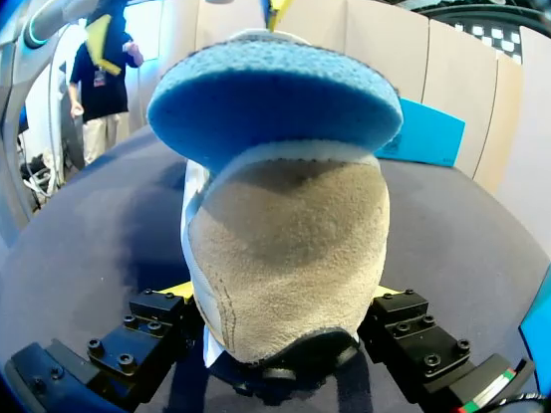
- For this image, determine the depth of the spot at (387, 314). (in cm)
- Approximately 6.5 centimetres
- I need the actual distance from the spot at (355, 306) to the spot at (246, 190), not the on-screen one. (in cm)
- Approximately 5.2 centimetres
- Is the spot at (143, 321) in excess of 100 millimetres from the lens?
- No
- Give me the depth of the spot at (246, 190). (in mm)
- Approximately 56 millimetres
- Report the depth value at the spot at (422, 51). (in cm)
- Approximately 114.6 centimetres
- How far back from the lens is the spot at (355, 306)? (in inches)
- Approximately 2.5 inches
